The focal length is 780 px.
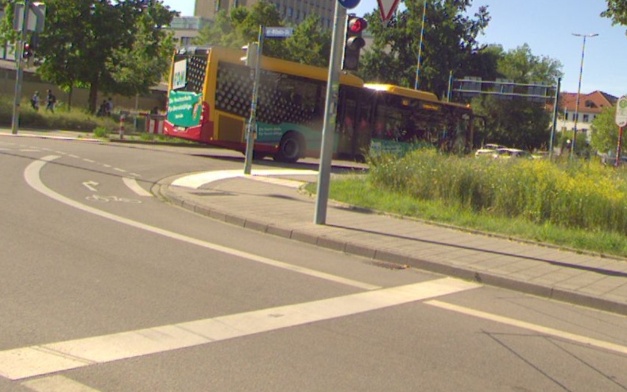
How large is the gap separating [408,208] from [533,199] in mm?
2310

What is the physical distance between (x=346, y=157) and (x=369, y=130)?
2033mm

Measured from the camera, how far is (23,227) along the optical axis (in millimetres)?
10019

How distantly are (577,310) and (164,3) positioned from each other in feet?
171

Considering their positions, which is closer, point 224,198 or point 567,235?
point 567,235

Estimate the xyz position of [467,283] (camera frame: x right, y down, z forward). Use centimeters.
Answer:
(188, 102, 940)

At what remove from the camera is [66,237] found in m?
9.58

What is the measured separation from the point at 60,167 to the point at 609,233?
37.3ft

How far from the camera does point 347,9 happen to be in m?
12.0

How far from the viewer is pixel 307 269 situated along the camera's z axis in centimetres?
926

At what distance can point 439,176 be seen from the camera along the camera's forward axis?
1523cm

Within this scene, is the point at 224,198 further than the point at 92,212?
Yes

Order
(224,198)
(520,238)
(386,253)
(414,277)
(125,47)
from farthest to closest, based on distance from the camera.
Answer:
1. (125,47)
2. (224,198)
3. (520,238)
4. (386,253)
5. (414,277)

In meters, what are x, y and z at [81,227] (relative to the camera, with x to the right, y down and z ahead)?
(-2.93, 0.37, 10.52)

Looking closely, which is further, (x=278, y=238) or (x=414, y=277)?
(x=278, y=238)

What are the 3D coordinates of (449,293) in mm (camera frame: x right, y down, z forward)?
(1525, 1041, 8664)

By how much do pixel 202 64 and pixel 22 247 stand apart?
601 inches

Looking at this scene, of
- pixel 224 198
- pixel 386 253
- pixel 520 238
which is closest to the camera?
pixel 386 253

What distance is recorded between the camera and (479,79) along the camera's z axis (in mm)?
71624

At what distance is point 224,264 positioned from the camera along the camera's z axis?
8976 millimetres

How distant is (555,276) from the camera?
973 cm

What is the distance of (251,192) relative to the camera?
16135mm

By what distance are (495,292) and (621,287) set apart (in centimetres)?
171
